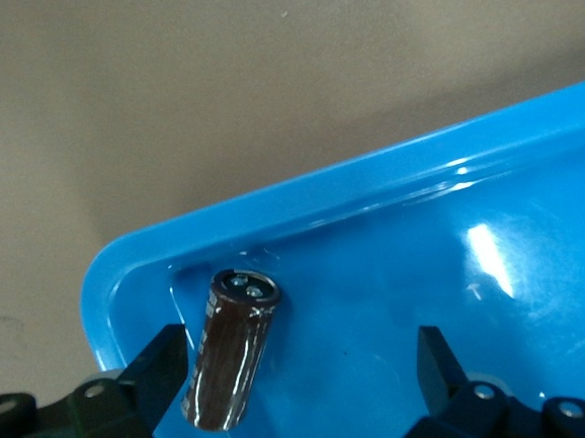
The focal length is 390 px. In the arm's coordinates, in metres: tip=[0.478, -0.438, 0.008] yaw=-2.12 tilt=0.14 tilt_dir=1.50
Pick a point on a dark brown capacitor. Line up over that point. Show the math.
Dark brown capacitor: at (230, 347)
Going straight down, the gripper lands at: (307, 333)
Offset right in the picture: about -0.025 m
Offset up in the picture: about 0.007 m (as if seen from straight overhead; perspective puts the point's pixel below the landing spot)
Picture right, in the arm's axes = (cos(yaw), sin(yaw)) = (cos(-2.12), sin(-2.12)) = (-0.522, -0.853)
Picture up, in the arm's axes = (-sin(yaw), cos(yaw)) = (0.853, -0.522)
Move = offset right * picture right + offset up * picture up = -0.025 * (-0.522, -0.853) + 0.007 * (0.853, -0.522) = (0.019, 0.018) m
New position = tip + move = (0.478, -0.438) + (0.019, 0.018) = (0.497, -0.420) m
Distance to move = sqrt(0.019^2 + 0.018^2) = 0.026 m
Lined up to begin with (within 0.02 m)? 0.026 >= 0.02, so no
